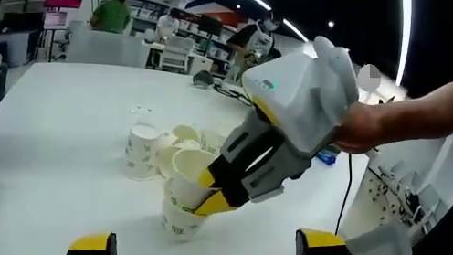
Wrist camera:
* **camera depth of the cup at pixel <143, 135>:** 31.2 cm
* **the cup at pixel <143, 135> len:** 10.3 cm
